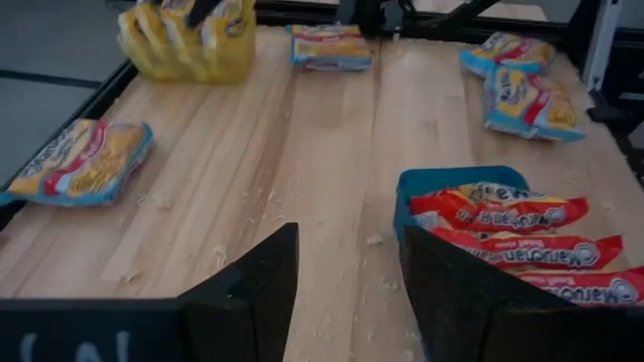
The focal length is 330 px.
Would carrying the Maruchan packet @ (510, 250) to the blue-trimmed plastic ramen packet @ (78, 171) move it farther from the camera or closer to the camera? farther
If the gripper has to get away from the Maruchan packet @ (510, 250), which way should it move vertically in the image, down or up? up
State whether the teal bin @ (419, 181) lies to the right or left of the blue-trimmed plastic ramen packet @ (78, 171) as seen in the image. right
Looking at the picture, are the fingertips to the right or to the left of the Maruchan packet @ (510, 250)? left
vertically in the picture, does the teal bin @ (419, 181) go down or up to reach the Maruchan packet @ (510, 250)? down
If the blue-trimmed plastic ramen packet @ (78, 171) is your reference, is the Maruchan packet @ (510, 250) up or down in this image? down
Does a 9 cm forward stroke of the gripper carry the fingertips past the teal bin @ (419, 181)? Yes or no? no
